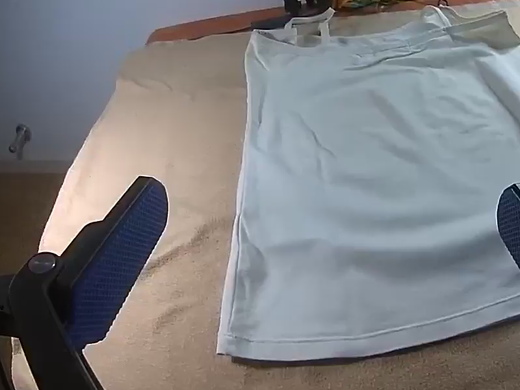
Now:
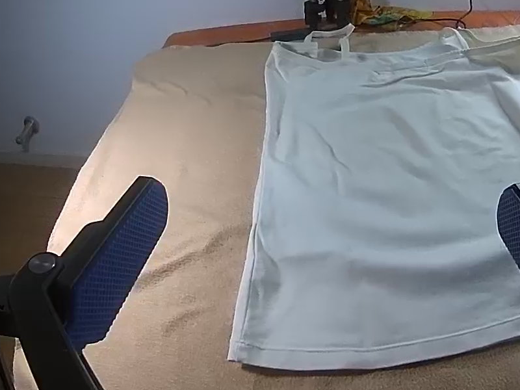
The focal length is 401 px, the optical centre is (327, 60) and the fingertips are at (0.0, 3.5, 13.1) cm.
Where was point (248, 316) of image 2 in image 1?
[234, 309]
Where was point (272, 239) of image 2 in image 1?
[256, 229]
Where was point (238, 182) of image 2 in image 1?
[223, 175]
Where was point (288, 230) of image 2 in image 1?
[273, 219]
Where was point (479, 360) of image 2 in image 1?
[472, 344]
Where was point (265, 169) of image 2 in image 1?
[248, 160]
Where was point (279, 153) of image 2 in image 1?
[262, 142]
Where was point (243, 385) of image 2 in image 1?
[234, 379]
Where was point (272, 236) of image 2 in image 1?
[257, 226]
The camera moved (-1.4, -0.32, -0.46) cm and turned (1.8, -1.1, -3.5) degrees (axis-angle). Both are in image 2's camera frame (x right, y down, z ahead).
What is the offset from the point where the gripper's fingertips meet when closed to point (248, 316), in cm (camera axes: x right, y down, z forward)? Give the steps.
Match in image 1: (234, 309)
Lens distortion: too large to triangulate
Depth ≈ 23.2 cm
Right of the camera ≈ -5.5 cm
Down from the camera ≈ 17.7 cm
From the fingertips = (right, down, depth) − fingertips = (-5.5, 17.7, 23.2) − (0.0, 3.5, 13.1) = (-5.5, 14.2, 10.1) cm
Between the fingers? no
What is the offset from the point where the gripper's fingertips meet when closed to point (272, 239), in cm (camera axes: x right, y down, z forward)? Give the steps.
Match in image 1: (256, 229)
Lens distortion: noticeable, but triangulation still works here
Without the rotation = (256, 229) rotated by (-1.8, 1.1, 3.5) degrees = (252, 239)
Parallax in x = 252 − 272 = -20 px
Pixels from centre = 252 − 327 = -75 px
Depth = (focal length × move right − pixels from centre × move ahead) / parallax = (401 × (-1.4) − (-75) × (-0.46)) / (-20) = (-561.4 − 34.5) / (-20) = -595.9 / (-20) = 29.8 cm
Right of the camera ≈ -4.5 cm
Down from the camera ≈ 14.4 cm
From the fingertips = (right, down, depth) − fingertips = (-4.5, 14.4, 29.8) − (0.0, 3.5, 13.1) = (-4.5, 10.9, 16.7) cm
Between the fingers? no
